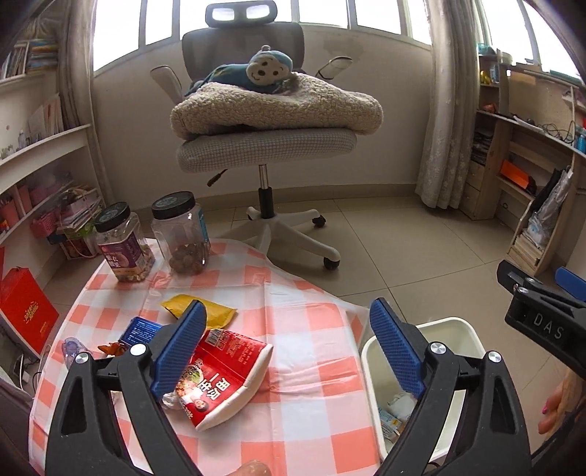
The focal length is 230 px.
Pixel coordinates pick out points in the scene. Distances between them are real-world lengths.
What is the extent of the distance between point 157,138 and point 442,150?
159.3cm

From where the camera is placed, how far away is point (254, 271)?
0.449 m

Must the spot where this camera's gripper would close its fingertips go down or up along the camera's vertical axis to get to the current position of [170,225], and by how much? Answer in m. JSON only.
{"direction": "up", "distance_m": 0.068}

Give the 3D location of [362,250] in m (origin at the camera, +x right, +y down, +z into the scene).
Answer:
(0.314, 0.033, 0.929)

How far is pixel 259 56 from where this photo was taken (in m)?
0.420

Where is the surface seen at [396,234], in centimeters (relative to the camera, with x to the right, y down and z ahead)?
(53.0, -4.0, 101.9)

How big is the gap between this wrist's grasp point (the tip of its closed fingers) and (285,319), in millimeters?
241

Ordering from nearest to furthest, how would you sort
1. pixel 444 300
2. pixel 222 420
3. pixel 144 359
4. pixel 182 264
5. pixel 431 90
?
pixel 144 359 → pixel 222 420 → pixel 182 264 → pixel 444 300 → pixel 431 90

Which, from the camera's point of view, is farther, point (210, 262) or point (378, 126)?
point (378, 126)

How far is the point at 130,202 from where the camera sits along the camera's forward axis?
119.1 centimetres

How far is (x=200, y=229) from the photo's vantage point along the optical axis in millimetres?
449

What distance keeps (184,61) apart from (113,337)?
0.932 m

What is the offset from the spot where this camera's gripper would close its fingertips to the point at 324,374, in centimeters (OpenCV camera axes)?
(5.0, 14.7, 14.1)

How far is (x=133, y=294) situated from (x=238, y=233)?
511mm

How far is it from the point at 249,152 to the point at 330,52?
0.996 metres

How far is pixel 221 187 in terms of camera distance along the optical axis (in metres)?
1.261

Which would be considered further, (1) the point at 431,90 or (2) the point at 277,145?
(1) the point at 431,90

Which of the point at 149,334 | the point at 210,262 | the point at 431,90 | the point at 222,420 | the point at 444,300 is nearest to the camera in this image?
the point at 222,420

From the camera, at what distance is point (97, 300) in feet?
1.240

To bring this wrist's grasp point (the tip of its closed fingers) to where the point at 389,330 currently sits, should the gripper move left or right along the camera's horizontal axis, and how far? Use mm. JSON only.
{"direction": "right", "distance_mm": 46}

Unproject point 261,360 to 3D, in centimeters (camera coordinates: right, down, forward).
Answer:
(-3.4, 14.5, 25.1)

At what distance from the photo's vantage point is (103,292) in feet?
1.313

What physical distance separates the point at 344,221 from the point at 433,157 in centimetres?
66.0

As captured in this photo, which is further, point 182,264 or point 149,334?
point 182,264

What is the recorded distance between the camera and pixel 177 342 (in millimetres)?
79

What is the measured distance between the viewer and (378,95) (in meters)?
1.028

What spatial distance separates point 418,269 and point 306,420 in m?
0.786
